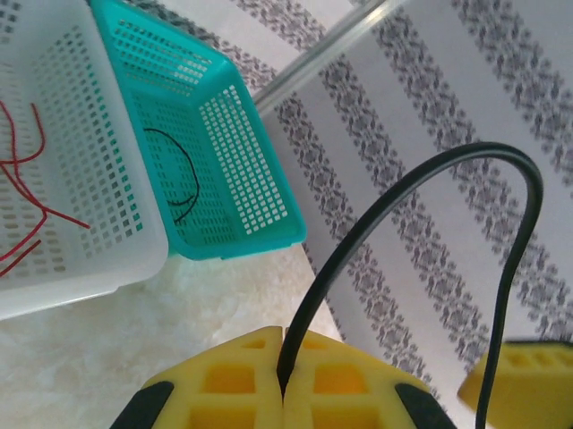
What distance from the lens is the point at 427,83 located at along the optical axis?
65.0 cm

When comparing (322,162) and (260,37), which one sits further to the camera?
(322,162)

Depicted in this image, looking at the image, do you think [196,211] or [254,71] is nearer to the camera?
[196,211]

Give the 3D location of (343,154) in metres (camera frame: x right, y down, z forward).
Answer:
(0.133, -0.134, 0.748)

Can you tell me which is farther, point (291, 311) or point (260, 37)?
point (260, 37)

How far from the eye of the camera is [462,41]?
0.61m

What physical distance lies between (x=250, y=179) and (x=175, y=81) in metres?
0.21

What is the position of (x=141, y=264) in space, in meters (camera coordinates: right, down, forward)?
(-0.120, 0.040, 0.301)

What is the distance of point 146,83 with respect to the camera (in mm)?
551

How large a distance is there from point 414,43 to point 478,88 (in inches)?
5.93

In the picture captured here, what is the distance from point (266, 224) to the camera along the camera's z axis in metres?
0.57

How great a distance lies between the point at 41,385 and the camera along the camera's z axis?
0.29 m

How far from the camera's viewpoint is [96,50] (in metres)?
0.37

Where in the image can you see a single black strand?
(197, 182)

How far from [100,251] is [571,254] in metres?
0.66

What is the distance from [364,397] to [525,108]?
0.67 m

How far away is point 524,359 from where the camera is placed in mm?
159

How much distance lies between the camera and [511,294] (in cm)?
58.8
